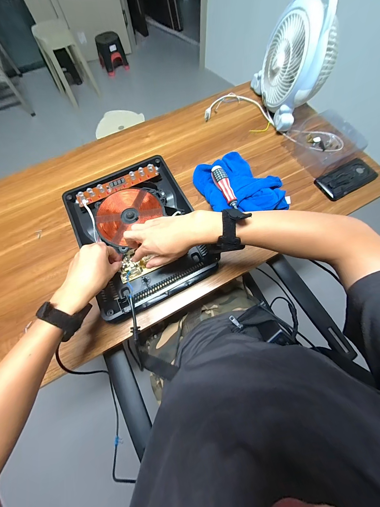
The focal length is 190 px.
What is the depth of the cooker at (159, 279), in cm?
46.7
